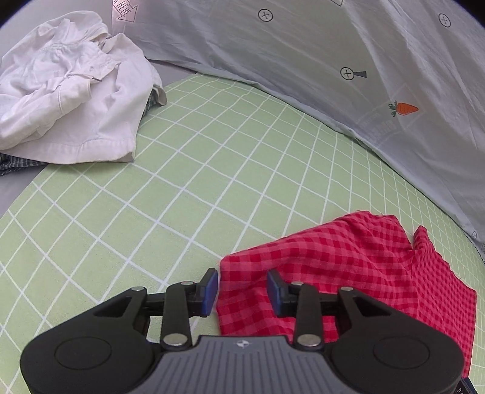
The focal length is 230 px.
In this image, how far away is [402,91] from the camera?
0.31 m

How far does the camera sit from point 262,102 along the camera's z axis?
0.39 meters

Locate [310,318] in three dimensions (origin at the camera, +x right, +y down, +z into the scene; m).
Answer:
(0.024, 0.034, 0.070)

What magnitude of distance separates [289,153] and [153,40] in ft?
1.53

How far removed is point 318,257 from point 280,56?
1.296 ft

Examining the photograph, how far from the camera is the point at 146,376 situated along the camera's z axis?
0.139 ft

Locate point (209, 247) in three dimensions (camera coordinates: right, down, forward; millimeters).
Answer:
(-31, 26, 210)

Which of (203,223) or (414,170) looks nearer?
(203,223)

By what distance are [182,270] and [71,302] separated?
0.11 meters

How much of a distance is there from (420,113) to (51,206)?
0.64 m

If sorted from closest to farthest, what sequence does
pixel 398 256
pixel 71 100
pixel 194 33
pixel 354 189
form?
pixel 71 100 < pixel 398 256 < pixel 354 189 < pixel 194 33

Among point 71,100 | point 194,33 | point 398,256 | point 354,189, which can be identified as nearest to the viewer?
point 71,100

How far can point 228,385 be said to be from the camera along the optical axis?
0.140ft

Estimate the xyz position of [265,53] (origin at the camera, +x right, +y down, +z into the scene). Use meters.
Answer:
(0.048, -0.336, 0.365)

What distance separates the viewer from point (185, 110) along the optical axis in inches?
12.56

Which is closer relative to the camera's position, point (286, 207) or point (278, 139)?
point (286, 207)

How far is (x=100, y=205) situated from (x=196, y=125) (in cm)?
17.8

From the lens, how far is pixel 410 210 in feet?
1.17

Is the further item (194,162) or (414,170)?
(414,170)

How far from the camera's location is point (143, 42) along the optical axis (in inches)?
16.20

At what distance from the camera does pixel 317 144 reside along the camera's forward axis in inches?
14.32

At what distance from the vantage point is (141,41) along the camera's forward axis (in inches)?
16.10

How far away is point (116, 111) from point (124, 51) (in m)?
0.23
